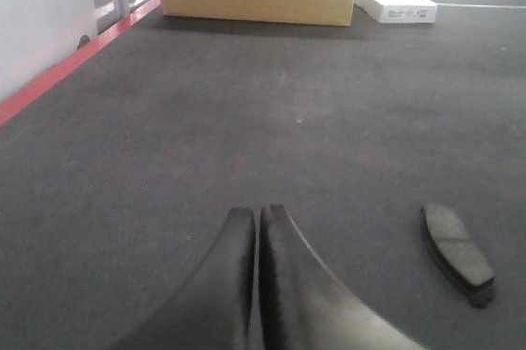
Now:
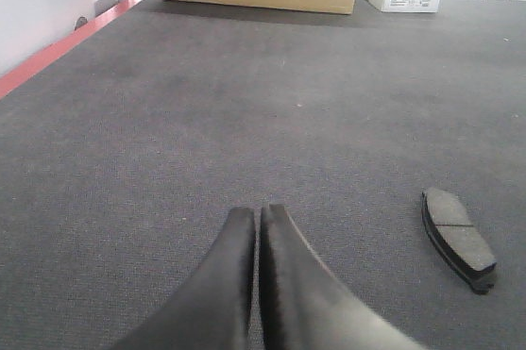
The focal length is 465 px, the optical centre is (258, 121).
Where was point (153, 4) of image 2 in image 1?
[154, 20]
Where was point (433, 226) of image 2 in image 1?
[432, 241]
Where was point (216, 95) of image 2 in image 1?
[218, 112]
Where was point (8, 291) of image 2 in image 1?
[18, 314]
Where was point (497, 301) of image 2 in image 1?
[495, 315]
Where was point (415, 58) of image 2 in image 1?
[413, 69]
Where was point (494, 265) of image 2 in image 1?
[492, 279]
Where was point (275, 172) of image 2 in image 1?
[276, 189]
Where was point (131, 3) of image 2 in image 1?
[133, 20]
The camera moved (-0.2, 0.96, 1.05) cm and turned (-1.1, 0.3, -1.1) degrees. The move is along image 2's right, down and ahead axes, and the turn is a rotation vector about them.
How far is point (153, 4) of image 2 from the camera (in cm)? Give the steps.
In image 1: (154, 20)
Lens distortion: small
Corrected for the turn = (154, 20) rotated by (1.1, -0.3, 1.1) degrees = (153, 8)
Disparity in y = 8 - 4 = 4 px, too small to triangulate
Depth by eye ≈ 110.0 cm
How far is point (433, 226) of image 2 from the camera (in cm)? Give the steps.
In image 1: (432, 241)
Lens distortion: small
Corrected for the turn = (432, 241) rotated by (1.1, -0.3, 1.1) degrees = (426, 235)
Disparity in y = 235 - 226 = 9 px, too small to triangulate
Depth by eye ≈ 37.5 cm
